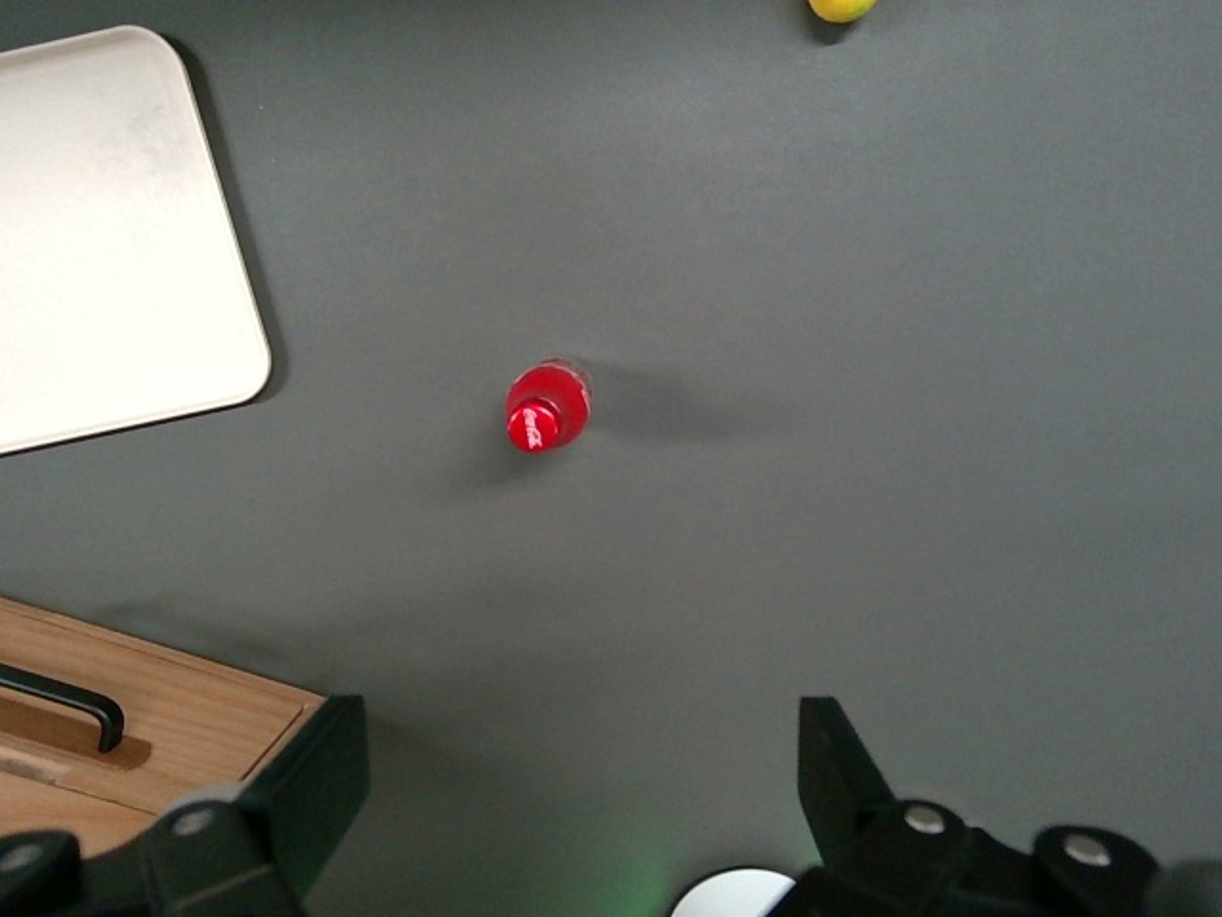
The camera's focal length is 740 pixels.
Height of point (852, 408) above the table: 0.000m
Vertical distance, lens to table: 0.578m
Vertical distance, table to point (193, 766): 0.126m
